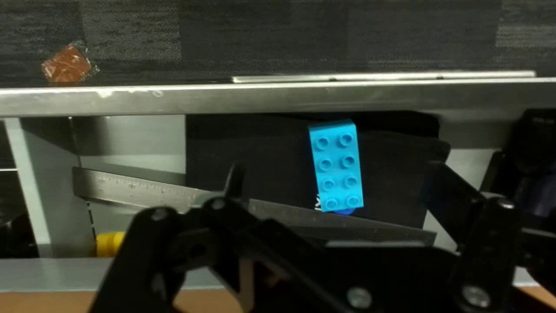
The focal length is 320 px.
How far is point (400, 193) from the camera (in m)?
0.266
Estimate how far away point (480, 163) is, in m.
0.289
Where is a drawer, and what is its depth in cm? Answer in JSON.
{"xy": [173, 101], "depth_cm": 20.2}
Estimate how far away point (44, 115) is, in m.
0.194
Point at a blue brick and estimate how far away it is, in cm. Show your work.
Location: (336, 167)
Edge pixels: (314, 171), (360, 165)
Span in the image = sqrt((360 - 314)**2 + (171 - 165)**2) = 46 px
Real span ~ 3.6 cm
Depth = focal length * real span / span in the image = 320 * 3.6 / 46 = 25.0 cm
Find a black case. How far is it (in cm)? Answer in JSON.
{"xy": [269, 160], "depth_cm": 27.3}
